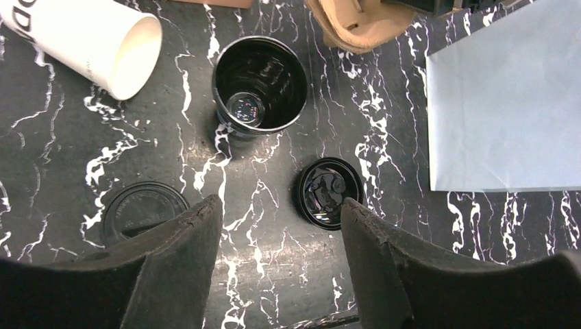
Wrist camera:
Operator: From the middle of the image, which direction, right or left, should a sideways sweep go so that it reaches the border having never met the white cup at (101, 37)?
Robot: Right.
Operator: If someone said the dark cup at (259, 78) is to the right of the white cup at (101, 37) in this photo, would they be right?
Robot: Yes.
